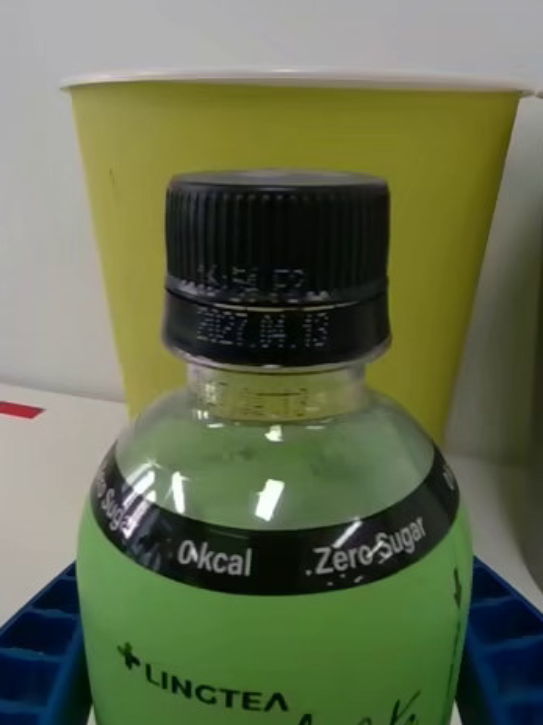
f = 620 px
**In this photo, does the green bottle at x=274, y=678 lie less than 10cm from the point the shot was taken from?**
yep

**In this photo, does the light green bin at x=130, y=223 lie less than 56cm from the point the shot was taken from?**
yep

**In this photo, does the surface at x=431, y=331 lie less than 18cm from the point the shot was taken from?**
nope

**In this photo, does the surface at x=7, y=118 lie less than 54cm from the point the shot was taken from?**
yep

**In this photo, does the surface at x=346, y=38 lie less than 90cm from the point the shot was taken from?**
yep

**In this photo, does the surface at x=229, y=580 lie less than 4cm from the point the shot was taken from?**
nope

